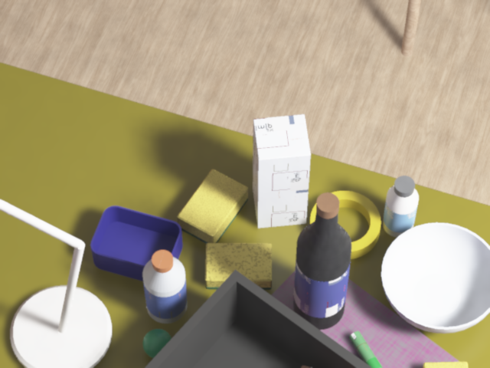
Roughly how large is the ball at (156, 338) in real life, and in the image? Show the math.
Physical size ≈ 4.1 cm
Edge pixels: (144, 351), (165, 330)
Size in the image = √((165 - 144)² + (351 - 330)²) = 30 px
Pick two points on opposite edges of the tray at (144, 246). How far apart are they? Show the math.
Physical size ≈ 13.0 cm
Edge pixels: (95, 233), (178, 256)
Size in the image = √((178 - 95)² + (256 - 233)²) = 86 px
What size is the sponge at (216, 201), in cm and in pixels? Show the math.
Physical size ≈ 10.6 cm
Edge pixels: (192, 235), (233, 179)
Size in the image = √((233 - 192)² + (235 - 179)²) = 69 px
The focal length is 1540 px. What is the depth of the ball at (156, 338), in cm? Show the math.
Depth = focal length × physical size / size in the image = 1540 × 4.1 / 30 = 210.5 cm
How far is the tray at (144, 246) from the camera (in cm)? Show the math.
Depth = focal length × physical size / size in the image = 1540 × 13.0 / 86 = 232.8 cm
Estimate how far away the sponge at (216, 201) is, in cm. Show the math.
Depth = focal length × physical size / size in the image = 1540 × 10.6 / 69 = 236.6 cm
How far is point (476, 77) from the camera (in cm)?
365.3
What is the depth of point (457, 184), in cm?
350.0
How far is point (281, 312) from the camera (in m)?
2.142
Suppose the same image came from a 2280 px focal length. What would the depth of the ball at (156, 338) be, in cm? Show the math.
Depth = focal length × physical size / size in the image = 2280 × 4.1 / 30 = 311.6 cm
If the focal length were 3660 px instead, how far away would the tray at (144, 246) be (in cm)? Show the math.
Depth = focal length × physical size / size in the image = 3660 × 13.0 / 86 = 553.3 cm
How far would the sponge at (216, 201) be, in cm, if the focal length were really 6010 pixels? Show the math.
Depth = focal length × physical size / size in the image = 6010 × 10.6 / 69 = 923.3 cm
